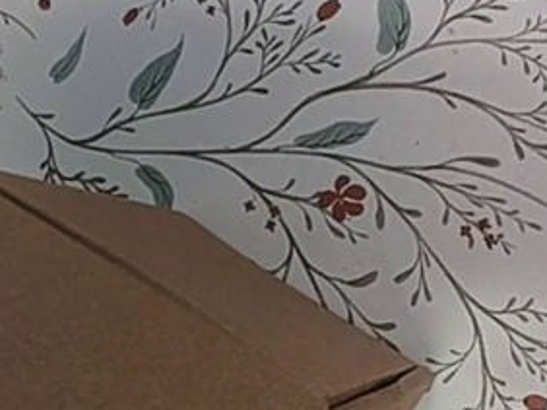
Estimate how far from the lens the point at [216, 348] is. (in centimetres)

11.8 centimetres

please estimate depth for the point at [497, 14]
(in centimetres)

20.7 centimetres

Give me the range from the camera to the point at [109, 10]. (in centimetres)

26.2 centimetres

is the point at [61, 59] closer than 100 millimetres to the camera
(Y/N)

N

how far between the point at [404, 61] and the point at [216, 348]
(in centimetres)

13.5 centimetres

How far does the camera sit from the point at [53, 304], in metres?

0.120 metres

